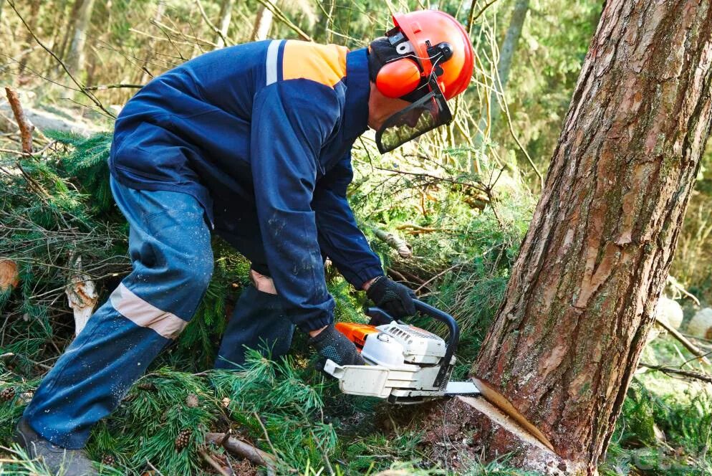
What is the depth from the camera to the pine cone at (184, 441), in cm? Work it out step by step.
Edge pixels: (189, 429), (176, 450)
Actual size across the view: about 9.3 cm
Apparent size = sqrt((189 - 176)^2 + (450 - 429)^2) = 25 px
Focal length: about 570 px
Distance = focal length * actual size / apparent size = 570 * 9.3 / 25 = 212.0 cm
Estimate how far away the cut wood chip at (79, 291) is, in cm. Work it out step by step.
Edge pixels: (79, 255), (76, 335)
Actual size across the view: about 40.3 cm
Apparent size = sqrt((79 - 76)^2 + (335 - 255)^2) = 80 px
Distance = focal length * actual size / apparent size = 570 * 40.3 / 80 = 287.1 cm
